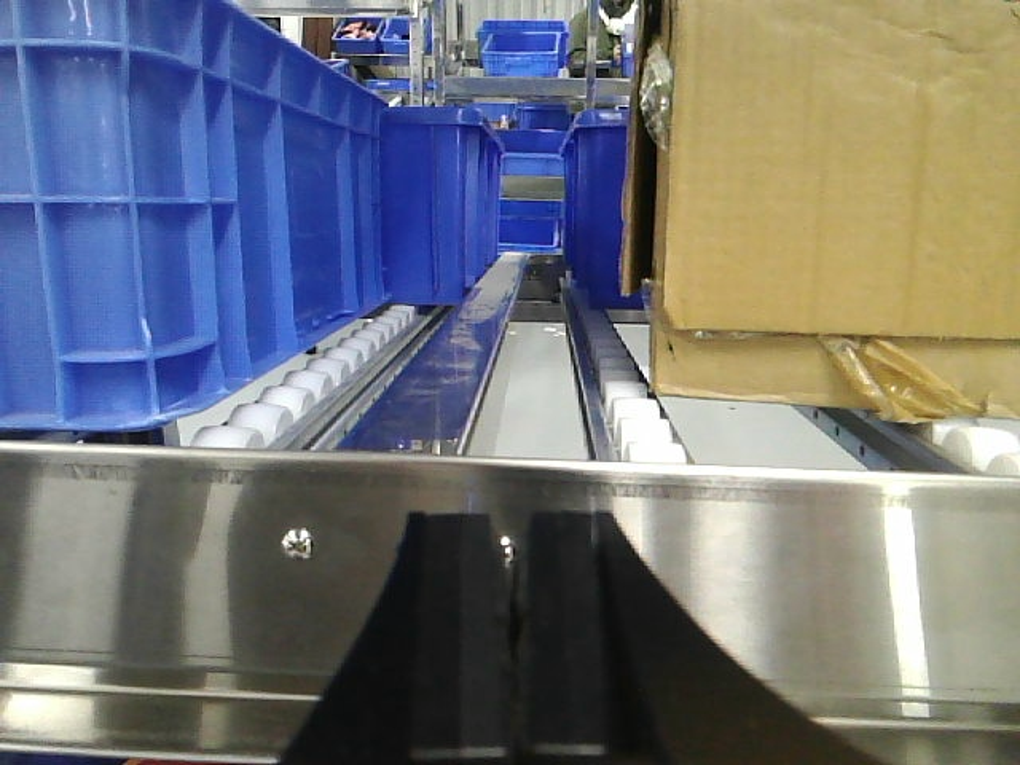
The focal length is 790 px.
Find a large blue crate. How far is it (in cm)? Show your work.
Pixel: (440, 158)
Edge pixels: (440, 107), (440, 303)
Apparent size = 303 − 107 = 196 px
Physical size ≈ 17.2 cm
Depth = focal length × physical size ÷ apparent size = 790 × 17.2 ÷ 196 = 69.3 cm
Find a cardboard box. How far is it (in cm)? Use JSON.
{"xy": [834, 187], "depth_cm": 35.3}
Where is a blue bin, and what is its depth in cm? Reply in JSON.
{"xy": [596, 139], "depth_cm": 69.3}
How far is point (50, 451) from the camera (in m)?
0.215
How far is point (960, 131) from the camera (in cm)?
34.3
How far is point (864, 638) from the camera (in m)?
0.212
